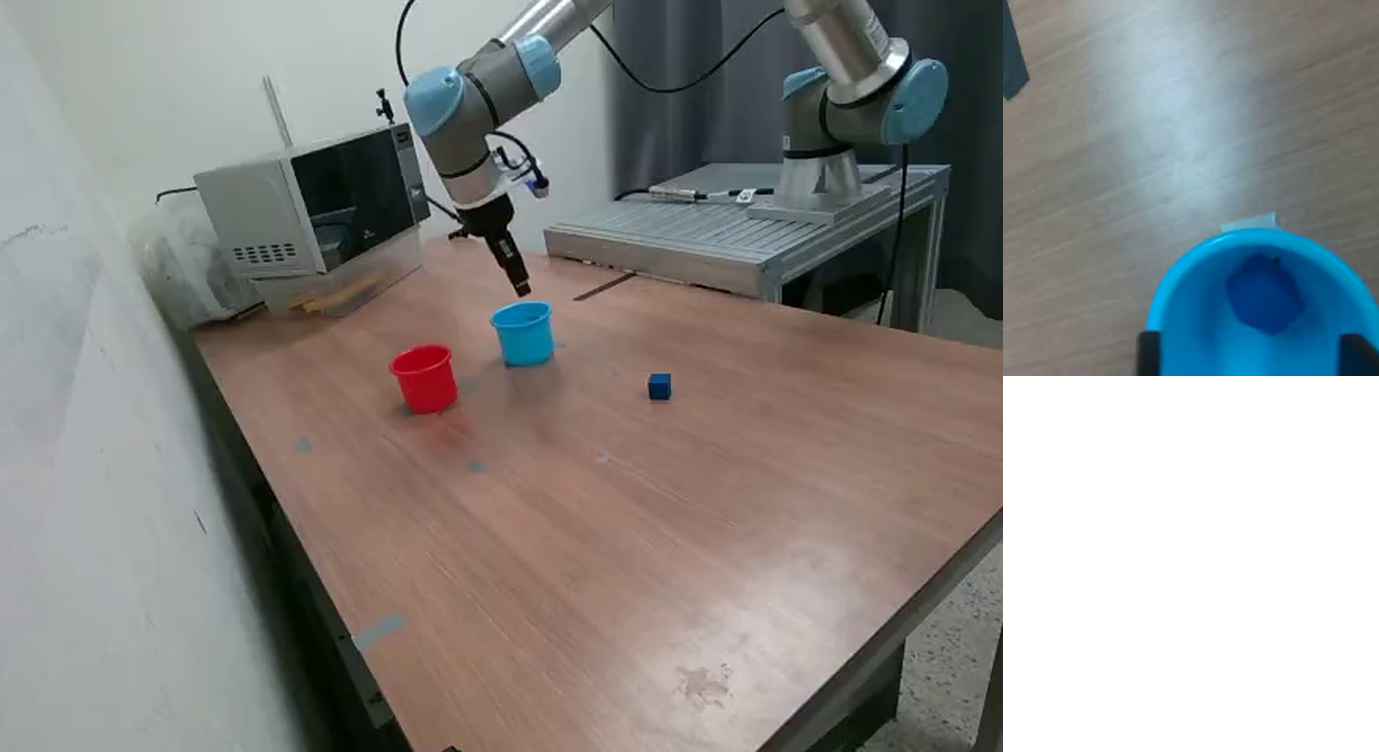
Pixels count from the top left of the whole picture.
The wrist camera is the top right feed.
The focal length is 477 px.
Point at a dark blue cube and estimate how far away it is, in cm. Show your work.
Pixel: (1263, 294)
Edges: (1236, 316), (1290, 275)
Size in pixels = √((1290 - 1236)² + (316 - 275)²) = 68 px
Physical size ≈ 3.7 cm
Depth = focal length · physical size / size in pixels = 477 · 3.7 / 68 = 26.0 cm
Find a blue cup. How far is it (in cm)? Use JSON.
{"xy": [1185, 313], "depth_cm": 24.3}
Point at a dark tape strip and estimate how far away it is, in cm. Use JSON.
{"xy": [1005, 51], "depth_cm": 34.8}
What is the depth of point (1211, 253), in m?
0.215
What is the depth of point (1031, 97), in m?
0.336
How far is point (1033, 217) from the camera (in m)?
0.326
